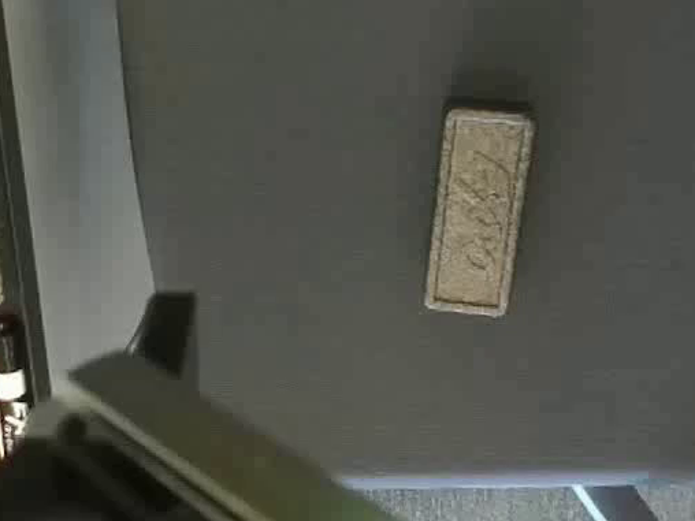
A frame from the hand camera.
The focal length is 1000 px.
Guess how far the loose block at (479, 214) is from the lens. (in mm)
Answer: 597
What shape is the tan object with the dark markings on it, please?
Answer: It is a long rectangle with slightly rounded corners.
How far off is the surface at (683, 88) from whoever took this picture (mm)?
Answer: 568
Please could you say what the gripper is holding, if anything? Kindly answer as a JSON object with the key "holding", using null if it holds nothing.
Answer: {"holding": null}
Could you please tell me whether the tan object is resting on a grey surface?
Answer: Yes, the tan object is resting on a grey surface.
